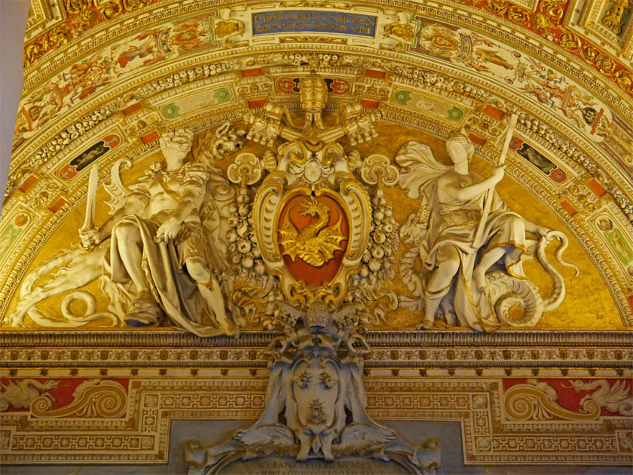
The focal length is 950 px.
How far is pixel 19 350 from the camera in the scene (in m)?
9.71

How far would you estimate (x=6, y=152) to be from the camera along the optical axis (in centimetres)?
596

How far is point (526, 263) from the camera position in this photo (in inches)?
403

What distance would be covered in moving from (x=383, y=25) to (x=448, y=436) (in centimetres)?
435

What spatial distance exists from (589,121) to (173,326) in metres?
4.95

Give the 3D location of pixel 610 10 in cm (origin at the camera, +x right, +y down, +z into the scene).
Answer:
(292, -225, 941)

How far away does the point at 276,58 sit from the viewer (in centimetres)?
1053

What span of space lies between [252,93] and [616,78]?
395 centimetres

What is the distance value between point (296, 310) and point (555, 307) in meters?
2.74

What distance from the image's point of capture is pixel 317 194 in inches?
409

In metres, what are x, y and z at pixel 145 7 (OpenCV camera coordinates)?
(-1.78, -2.38, 9.81)

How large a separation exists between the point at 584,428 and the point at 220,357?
12.2 feet

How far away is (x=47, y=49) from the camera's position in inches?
381

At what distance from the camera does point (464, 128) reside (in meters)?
10.8

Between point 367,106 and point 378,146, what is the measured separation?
52 centimetres

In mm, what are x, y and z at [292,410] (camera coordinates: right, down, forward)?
(-240, 1696, 9289)

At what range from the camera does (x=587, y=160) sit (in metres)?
10.3

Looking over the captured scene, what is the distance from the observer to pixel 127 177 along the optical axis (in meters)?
10.6
